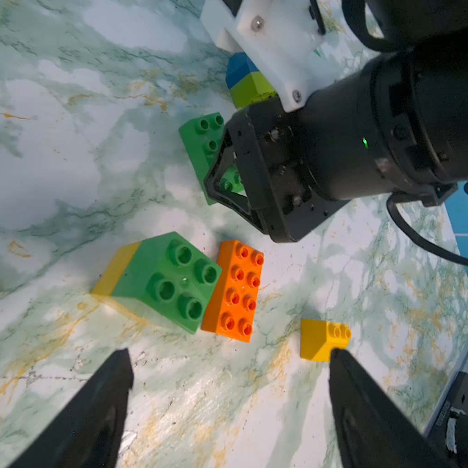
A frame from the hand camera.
Is the pixel column number of the yellow brick at (324, 336) lower than that of the image's centre column?
A: no
B: yes
A
Suppose the green square brick at (168, 279) and the yellow brick at (324, 336) were shifted, keeping their distances from the camera, so it looked straight through both. Which would be in front, the yellow brick at (324, 336) or the green square brick at (168, 279)?
A: the green square brick
B: the yellow brick
A
From the camera's view, to catch the yellow brick at (324, 336) before it topples sideways into the small orange sloped lego brick at (229, 315), put the support on its right or left side?
A: left
B: right
A
Towing the small orange sloped lego brick at (229, 315) and the green square brick at (168, 279) away from the lens together, is the small orange sloped lego brick at (229, 315) the trailing one?
A: no
B: yes
A
